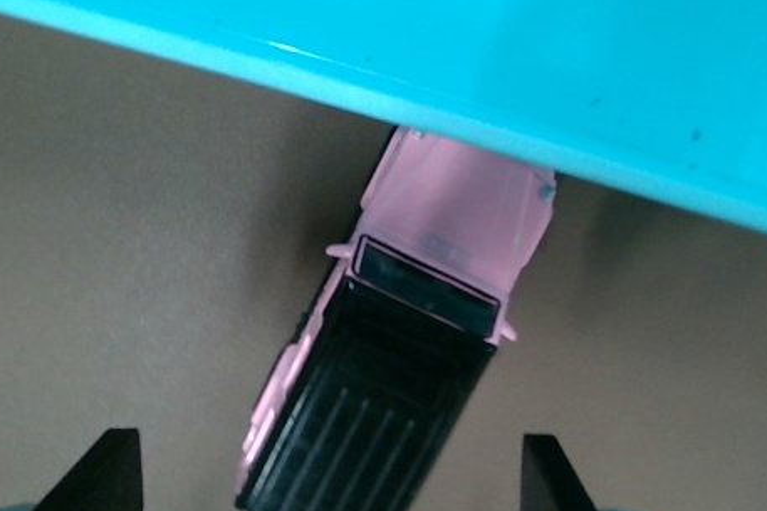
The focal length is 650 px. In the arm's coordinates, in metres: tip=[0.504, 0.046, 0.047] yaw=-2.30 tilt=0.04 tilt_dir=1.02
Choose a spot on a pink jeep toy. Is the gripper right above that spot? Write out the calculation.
Pink jeep toy: pixel (393, 357)
Where the gripper would land: (339, 434)
Gap right in the image: about 0.014 m
Gap up in the image: about 0.020 m
Image right, in the arm's axes = (cos(yaw), sin(yaw)) = (cos(-2.30), sin(-2.30)) = (-0.666, -0.746)
Image up, in the arm's axes = (-sin(yaw), cos(yaw)) = (0.746, -0.666)
Move = gap right * image right + gap up * image up = 0.014 * (-0.666, -0.746) + 0.020 * (0.746, -0.666) = (0.006, -0.024) m
Goal = tip + move = (0.504, 0.046) + (0.006, -0.024) = (0.510, 0.022) m
Distance to move = sqrt(0.006^2 + (-0.024)^2) = 0.025 m
Lined up (within 0.02 m)? 0.025 >= 0.02, so no
